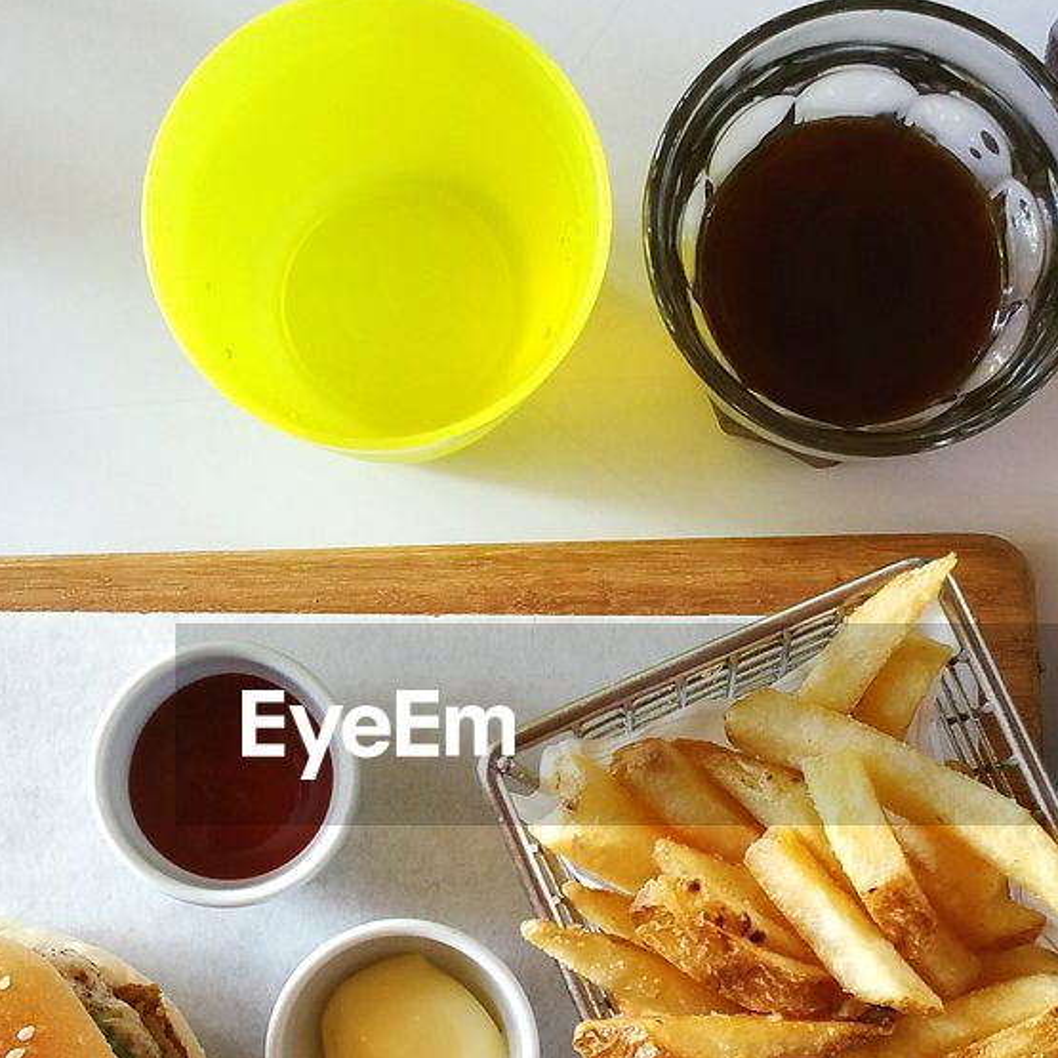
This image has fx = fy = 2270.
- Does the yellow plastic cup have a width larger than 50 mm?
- Yes.
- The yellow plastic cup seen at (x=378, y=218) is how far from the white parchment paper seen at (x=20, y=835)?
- 140 mm.
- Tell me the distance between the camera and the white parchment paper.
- 447 mm.
